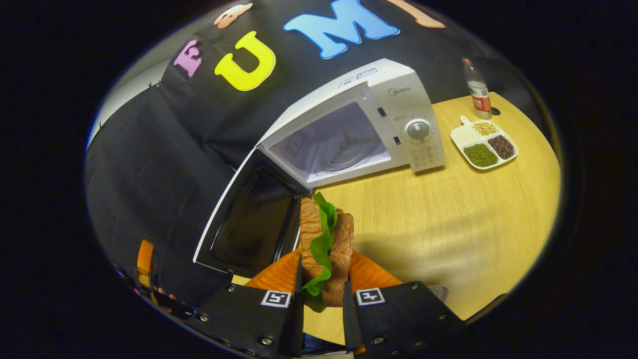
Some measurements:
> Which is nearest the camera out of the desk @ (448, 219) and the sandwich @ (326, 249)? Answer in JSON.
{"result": "sandwich"}
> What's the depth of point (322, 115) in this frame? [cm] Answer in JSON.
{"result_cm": 28}
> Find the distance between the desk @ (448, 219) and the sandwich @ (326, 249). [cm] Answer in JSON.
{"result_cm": 25}
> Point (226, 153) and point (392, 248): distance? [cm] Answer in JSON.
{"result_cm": 97}
